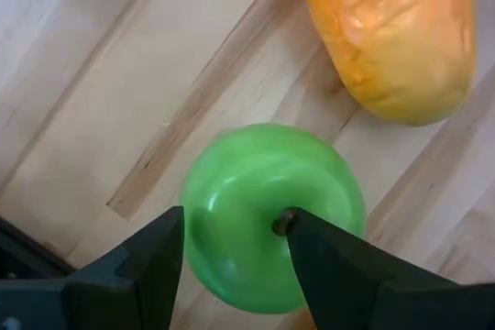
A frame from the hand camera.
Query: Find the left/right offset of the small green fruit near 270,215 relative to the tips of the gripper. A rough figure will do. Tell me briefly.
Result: Probably 1 centimetre right.
